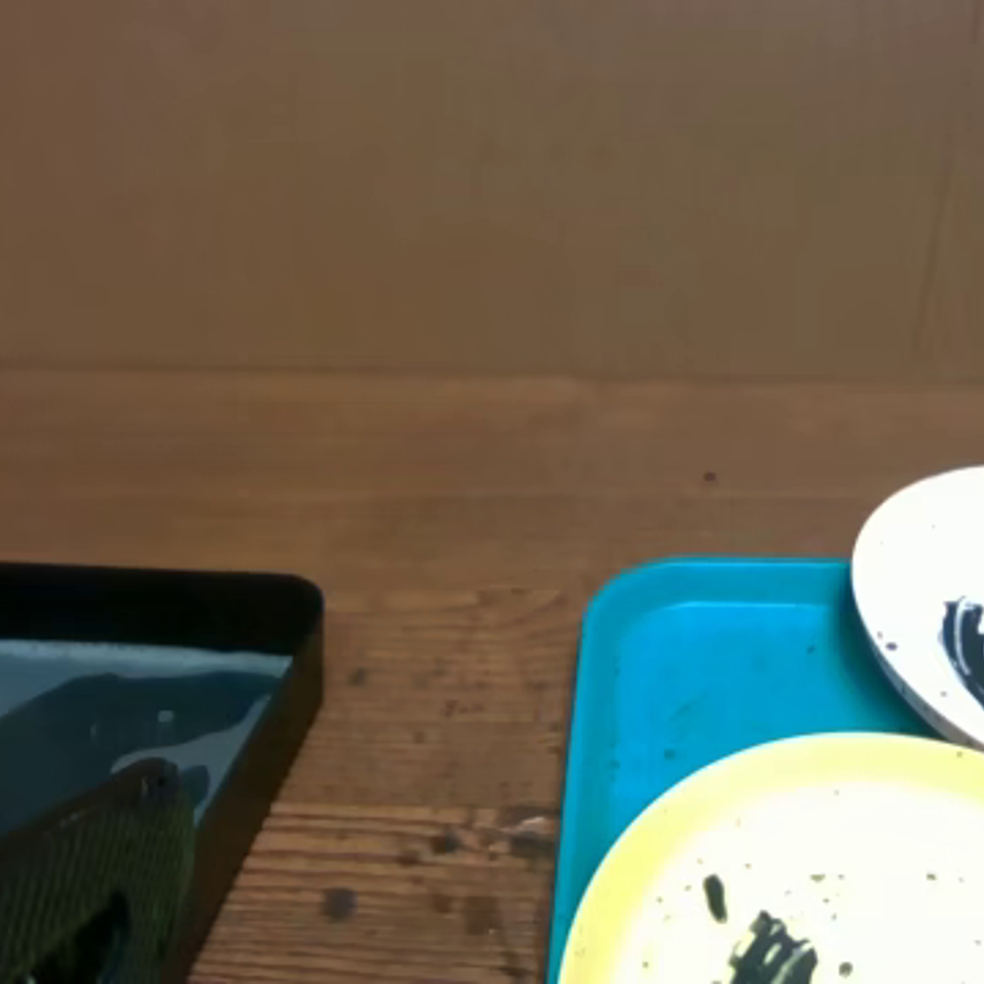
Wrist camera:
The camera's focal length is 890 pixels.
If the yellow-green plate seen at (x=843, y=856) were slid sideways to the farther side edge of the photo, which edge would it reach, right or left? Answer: left
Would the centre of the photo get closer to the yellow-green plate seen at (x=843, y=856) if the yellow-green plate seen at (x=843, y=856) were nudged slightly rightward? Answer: no
